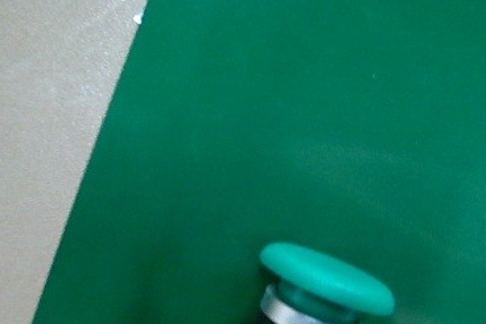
(1) Please, the length of the green-capped push button at 320,286? No need to be exact.
Solution: 4 cm
(2) Pick the farther one: the long dark green conveyor belt at 367,83 or the green-capped push button at 320,286.
Solution: the long dark green conveyor belt
